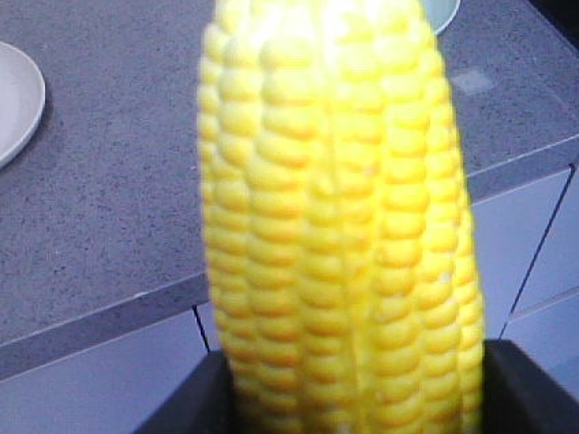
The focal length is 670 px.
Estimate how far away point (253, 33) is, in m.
0.087
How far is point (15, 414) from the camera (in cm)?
53.7
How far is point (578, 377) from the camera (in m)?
1.324
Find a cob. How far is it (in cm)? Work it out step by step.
Pixel: (346, 296)
Opposite edges: (208, 265), (472, 237)
Size in pixels = √((472 − 208)² + (265 − 237)²) = 265 px
True size ≈ 3.9 cm
Distance from the camera = focal length × true size / size in pixels = 670 × 3.9 / 265 = 9.9 cm
